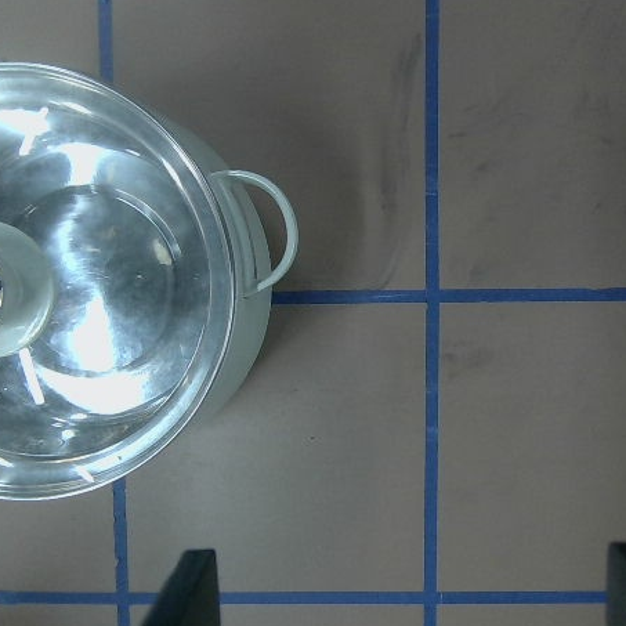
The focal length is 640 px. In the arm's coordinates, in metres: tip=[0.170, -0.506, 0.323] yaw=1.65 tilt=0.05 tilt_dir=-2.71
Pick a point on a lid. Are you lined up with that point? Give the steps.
Lid: at (35, 148)
Going straight down, the gripper lands at: (385, 382)
Offset right in the picture ≈ -0.223 m
Offset up in the picture ≈ 0.164 m
Picture right, in the arm's axes = (cos(yaw), sin(yaw)) = (cos(1.65), sin(1.65)) = (-0.079, 0.997)
Picture up, in the arm's axes = (-sin(yaw), cos(yaw)) = (-0.997, -0.079)
Move = offset right × picture right + offset up × picture up = -0.223 × (-0.079, 0.997) + 0.164 × (-0.997, -0.079) = (-0.146, -0.235) m
Target = tip + move = (0.170, -0.506) + (-0.146, -0.235) = (0.024, -0.741) m
Length of the move = √((-0.146)² + (-0.235)²) = 0.277 m
Lined up (within 0.02 m)? 0.277 ≥ 0.02, so no
